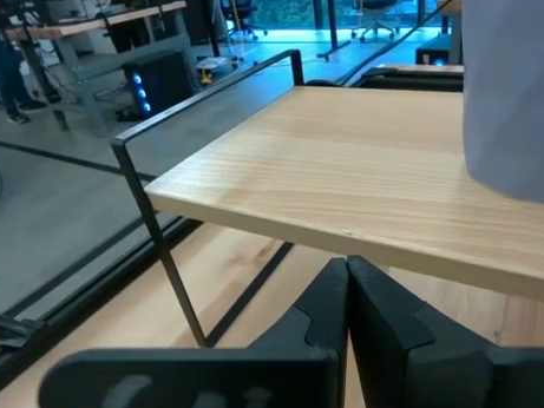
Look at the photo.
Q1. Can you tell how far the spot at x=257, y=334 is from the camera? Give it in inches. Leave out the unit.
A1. 12.5

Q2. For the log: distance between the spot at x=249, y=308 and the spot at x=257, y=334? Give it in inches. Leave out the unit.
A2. 1.2

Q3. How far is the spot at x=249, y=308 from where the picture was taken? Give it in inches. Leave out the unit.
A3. 13.6

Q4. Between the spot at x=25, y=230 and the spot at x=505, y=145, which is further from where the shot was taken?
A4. spot at x=25, y=230

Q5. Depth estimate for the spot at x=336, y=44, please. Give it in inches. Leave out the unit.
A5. 145.5

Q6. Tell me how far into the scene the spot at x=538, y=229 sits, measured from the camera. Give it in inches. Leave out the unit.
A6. 6.0

